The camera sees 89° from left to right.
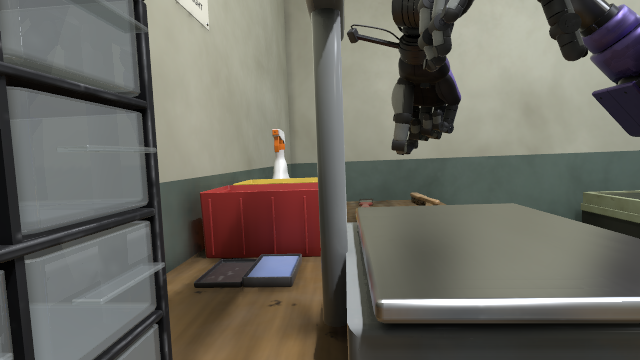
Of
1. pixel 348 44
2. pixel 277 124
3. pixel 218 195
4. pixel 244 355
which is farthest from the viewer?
pixel 348 44

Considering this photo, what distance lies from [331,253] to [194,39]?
577 mm

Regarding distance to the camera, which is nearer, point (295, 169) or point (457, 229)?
point (457, 229)

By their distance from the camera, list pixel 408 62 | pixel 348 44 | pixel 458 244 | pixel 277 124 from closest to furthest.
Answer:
pixel 458 244, pixel 408 62, pixel 277 124, pixel 348 44

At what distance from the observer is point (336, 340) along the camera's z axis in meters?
0.326

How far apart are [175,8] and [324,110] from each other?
1.544 feet

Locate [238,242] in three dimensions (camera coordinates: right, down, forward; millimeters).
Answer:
(-150, 115, 605)

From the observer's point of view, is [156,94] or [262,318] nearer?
[262,318]

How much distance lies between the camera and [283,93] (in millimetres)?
1683

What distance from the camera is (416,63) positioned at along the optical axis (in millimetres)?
663

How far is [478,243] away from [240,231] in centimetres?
43.3

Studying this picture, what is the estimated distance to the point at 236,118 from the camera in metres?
0.930

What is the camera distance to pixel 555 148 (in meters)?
1.729

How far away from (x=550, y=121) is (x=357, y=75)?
3.410 feet

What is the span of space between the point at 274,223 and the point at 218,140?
30.9 cm

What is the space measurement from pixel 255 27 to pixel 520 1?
4.639 ft

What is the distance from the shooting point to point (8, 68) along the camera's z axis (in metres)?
0.130

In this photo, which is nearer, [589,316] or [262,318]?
[589,316]

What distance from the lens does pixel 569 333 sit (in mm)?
178

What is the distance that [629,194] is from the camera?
5.068 ft

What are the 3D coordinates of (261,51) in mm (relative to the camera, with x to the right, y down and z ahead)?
(-222, -488, 1248)

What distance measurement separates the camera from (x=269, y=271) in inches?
19.34

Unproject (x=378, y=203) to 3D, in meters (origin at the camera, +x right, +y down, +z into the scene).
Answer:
(0.218, 0.088, 1.223)
